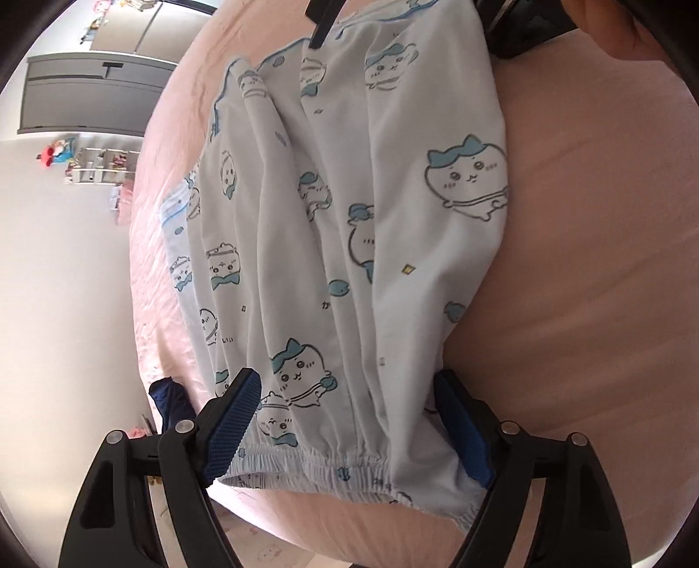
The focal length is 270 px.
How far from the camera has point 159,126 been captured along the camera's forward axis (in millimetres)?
549

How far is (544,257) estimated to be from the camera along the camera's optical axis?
6.8 centimetres

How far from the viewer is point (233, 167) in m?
0.159

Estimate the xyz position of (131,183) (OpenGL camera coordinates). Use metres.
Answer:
(-1.780, 0.969, -1.517)

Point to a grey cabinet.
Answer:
[88, 96]

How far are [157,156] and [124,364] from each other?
1.738m

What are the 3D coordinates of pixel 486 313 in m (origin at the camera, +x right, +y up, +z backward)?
(0.052, -0.005, -0.091)

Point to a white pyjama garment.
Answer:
[349, 218]

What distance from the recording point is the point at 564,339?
0.064 meters

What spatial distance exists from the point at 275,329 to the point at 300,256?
3.9 centimetres

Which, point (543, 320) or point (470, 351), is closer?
point (543, 320)

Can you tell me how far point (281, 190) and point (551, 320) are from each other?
13.0 centimetres

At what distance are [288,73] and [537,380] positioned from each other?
8.28 inches

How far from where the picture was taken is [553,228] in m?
0.064

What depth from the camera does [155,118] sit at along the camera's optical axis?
0.648 m

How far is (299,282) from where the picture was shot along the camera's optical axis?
0.129 metres

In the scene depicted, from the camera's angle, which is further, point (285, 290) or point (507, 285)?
point (285, 290)

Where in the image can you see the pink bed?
[589,261]

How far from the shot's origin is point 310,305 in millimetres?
130

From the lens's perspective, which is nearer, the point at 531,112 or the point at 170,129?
the point at 531,112
